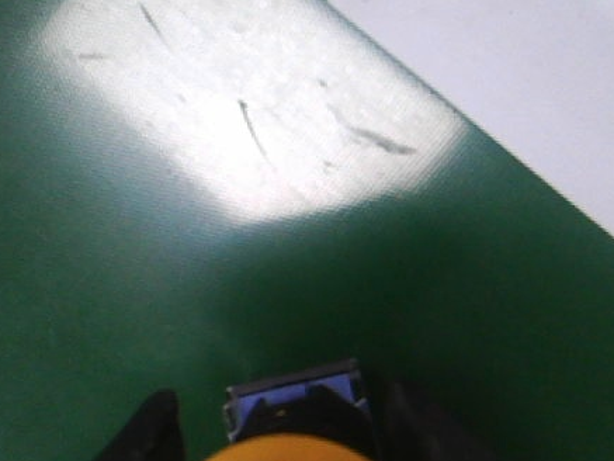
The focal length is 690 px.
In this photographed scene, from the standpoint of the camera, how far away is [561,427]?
0.533ft

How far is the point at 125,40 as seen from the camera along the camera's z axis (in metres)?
0.164

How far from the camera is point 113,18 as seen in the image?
0.164 m

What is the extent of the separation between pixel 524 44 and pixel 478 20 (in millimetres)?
17

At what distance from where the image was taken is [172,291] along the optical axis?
0.163m

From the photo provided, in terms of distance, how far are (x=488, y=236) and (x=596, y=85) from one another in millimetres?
105

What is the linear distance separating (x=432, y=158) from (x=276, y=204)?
3.8 cm

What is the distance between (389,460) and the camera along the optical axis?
11.1 cm

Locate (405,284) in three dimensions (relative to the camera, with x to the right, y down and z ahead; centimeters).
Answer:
(2.3, 1.3, 16.3)

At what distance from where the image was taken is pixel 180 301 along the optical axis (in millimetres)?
163

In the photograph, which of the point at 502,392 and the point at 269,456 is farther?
the point at 502,392

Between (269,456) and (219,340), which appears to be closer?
(269,456)

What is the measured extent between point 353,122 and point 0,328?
0.097m

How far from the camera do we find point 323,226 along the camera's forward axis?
0.536ft

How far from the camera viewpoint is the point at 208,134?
6.45 inches

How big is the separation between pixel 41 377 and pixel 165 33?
87 mm

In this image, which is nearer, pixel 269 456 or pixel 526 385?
pixel 269 456

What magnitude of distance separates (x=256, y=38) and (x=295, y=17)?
0.010m

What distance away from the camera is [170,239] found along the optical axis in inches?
6.43

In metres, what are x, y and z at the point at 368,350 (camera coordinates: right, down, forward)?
(0.015, 0.028, 0.163)

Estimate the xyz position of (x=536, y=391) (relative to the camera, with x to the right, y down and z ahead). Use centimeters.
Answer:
(5.3, 3.7, 16.3)
